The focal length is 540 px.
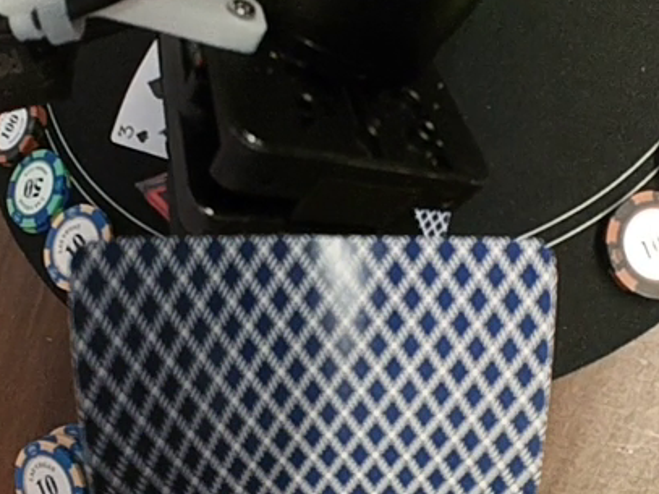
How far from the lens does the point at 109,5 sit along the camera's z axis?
0.284 ft

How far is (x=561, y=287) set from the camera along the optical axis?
0.183 m

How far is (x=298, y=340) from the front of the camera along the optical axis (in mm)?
64

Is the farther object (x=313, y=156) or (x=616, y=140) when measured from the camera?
(x=616, y=140)

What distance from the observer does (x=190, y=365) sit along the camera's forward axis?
0.062 meters

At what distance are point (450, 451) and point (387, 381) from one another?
0.041 ft

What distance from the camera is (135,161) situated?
0.777 ft

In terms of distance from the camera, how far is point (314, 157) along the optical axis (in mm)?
98

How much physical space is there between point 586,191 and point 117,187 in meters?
0.200

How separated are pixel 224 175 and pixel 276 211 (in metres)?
0.018

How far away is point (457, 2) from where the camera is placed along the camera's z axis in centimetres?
10.0

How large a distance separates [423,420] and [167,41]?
0.113 m

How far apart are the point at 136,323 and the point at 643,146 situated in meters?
0.195

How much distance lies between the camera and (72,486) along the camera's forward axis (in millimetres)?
185

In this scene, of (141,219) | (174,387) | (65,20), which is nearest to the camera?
(174,387)

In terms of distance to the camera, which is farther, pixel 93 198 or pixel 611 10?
pixel 93 198

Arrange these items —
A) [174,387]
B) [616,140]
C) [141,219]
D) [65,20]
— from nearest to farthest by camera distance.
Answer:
[174,387]
[65,20]
[616,140]
[141,219]

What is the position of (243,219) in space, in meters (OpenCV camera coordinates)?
(-0.017, -0.005, 0.109)

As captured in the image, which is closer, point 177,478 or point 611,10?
point 177,478

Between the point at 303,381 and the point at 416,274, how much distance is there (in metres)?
0.019

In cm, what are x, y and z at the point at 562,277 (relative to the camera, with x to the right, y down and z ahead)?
(8.4, 1.2, 18.4)

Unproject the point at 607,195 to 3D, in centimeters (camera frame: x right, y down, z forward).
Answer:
(10.4, -1.9, 18.4)

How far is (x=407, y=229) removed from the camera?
139 mm
